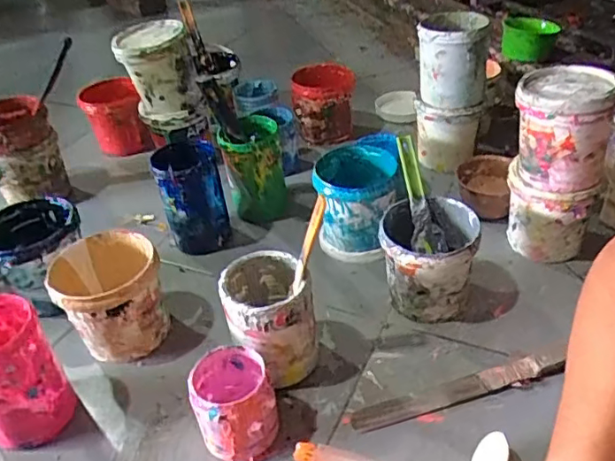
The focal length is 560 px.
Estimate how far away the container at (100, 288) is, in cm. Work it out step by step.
Edge pixels: (107, 230), (107, 362)
True size ~ 17.1 cm
Size in the image = 362 - 230 = 132 px
Distance from the camera = focal length * true size / size in the image = 560 * 17.1 / 132 = 72.5 cm
